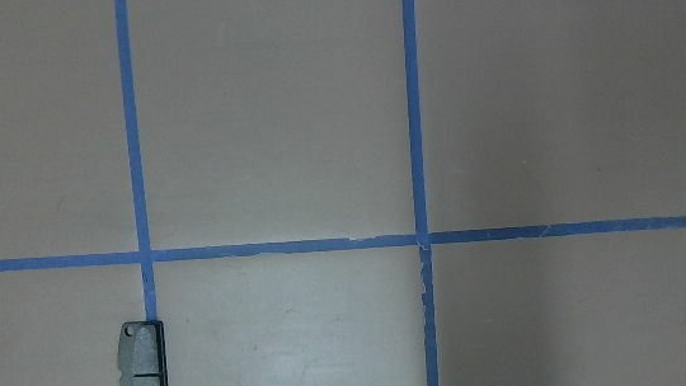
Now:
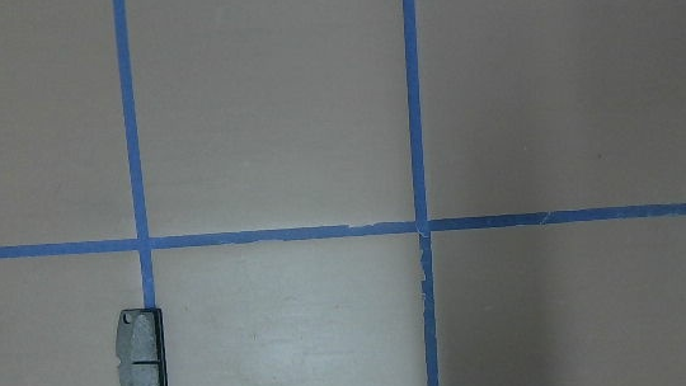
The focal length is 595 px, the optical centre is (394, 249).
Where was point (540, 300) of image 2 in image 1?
[540, 312]
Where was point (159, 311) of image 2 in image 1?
[160, 324]
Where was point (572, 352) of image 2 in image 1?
[572, 364]
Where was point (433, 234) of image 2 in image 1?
[433, 246]
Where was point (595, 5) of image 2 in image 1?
[593, 20]
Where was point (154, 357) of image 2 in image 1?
[155, 369]
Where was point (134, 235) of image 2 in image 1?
[135, 248]
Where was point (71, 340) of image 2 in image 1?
[73, 353]
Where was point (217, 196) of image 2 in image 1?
[219, 209]
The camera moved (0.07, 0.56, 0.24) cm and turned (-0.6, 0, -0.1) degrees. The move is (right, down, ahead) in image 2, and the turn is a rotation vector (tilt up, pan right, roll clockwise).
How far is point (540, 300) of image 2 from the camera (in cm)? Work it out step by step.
Match in image 1: (540, 312)
Lens distortion: small
Corrected for the turn = (540, 312) rotated by (0.6, 0, 0.1) degrees = (540, 306)
Shift in y = 306 - 300 = 6 px, too small to triangulate
Depth ≈ 51.5 cm
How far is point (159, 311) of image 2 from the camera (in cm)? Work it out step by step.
Match in image 1: (160, 324)
Lens distortion: small
Corrected for the turn = (160, 324) rotated by (0.6, 0, 0.1) degrees = (160, 317)
Shift in y = 317 - 311 = 6 px, too small to triangulate
Depth ≈ 52.3 cm
